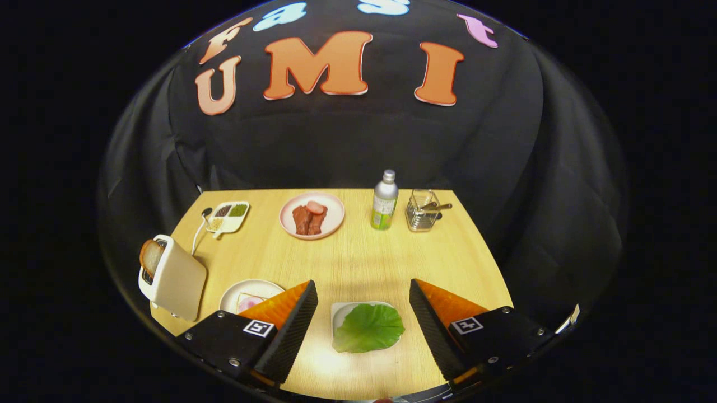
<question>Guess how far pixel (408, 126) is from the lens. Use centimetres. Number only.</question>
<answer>56.7</answer>
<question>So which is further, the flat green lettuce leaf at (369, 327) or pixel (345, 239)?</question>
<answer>pixel (345, 239)</answer>
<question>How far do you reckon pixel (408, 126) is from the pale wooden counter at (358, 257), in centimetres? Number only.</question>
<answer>51.3</answer>
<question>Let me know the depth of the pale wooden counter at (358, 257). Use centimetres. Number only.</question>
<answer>46.0</answer>
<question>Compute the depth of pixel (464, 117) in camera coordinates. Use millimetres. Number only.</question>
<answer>519</answer>
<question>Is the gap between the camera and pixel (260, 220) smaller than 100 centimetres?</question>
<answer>Yes.</answer>
